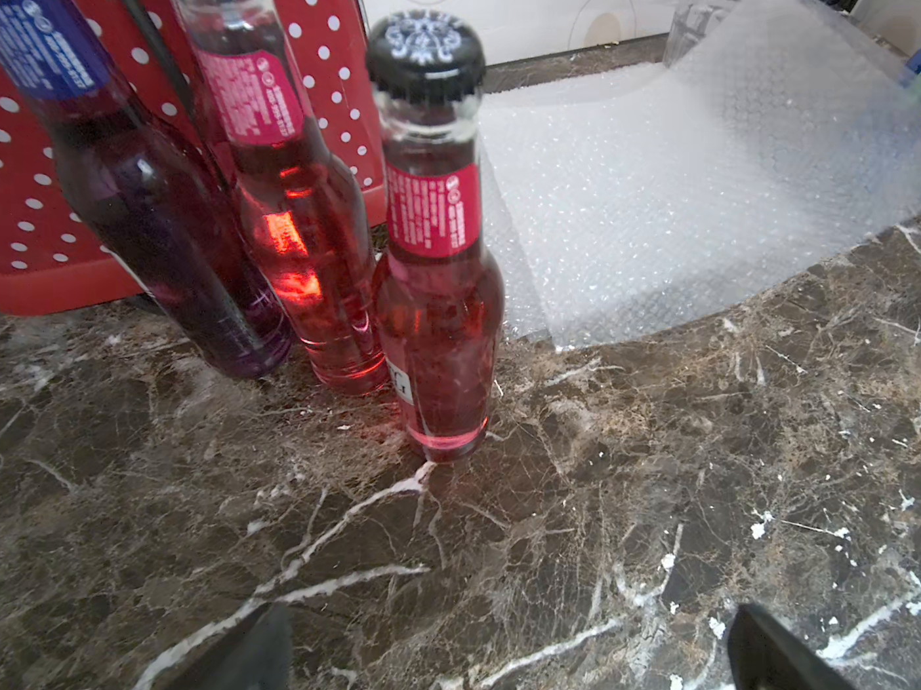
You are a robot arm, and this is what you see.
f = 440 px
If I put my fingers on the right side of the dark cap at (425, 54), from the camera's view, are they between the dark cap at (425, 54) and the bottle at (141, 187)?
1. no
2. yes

1

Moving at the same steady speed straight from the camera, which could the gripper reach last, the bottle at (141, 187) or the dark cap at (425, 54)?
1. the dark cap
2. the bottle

2

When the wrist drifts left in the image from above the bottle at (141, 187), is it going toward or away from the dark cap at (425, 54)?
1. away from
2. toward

1

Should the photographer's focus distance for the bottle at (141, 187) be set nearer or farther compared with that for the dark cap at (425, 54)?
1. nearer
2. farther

2

